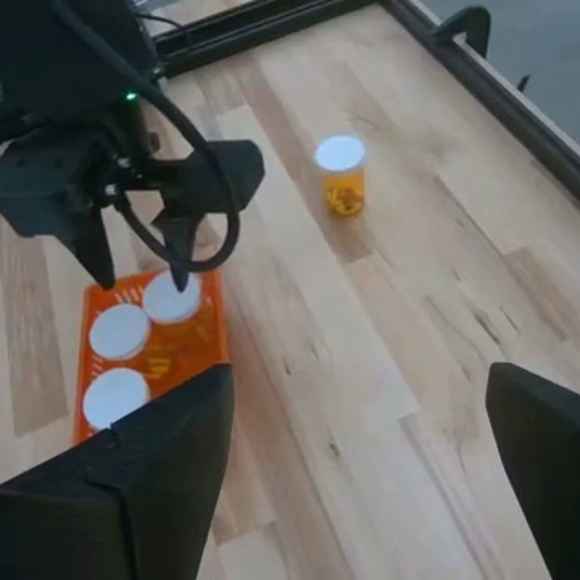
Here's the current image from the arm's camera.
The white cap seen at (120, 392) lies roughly 29.4 centimeters from the fingertips.
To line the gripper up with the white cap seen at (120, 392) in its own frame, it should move 14.4 centimeters to the left and 13.6 centimeters down.
